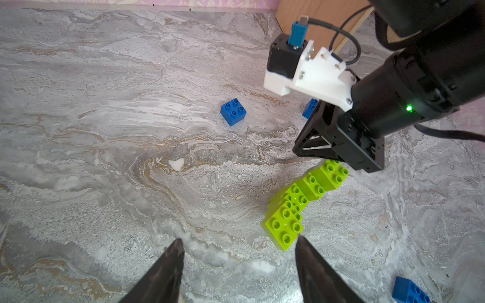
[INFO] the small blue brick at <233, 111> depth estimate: 28.0 cm
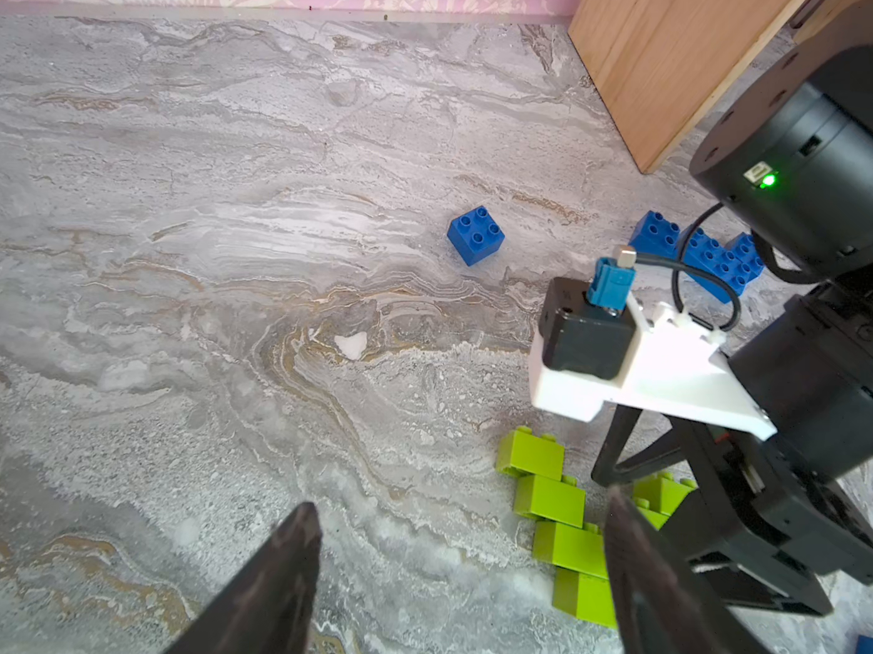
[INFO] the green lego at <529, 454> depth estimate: 24.9 cm
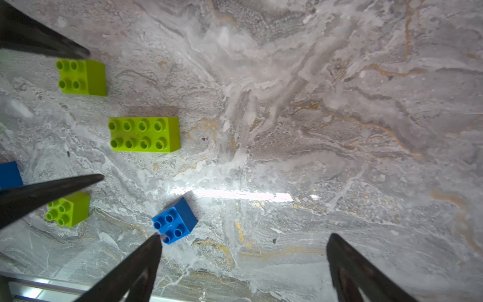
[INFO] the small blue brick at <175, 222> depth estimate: 17.5 cm
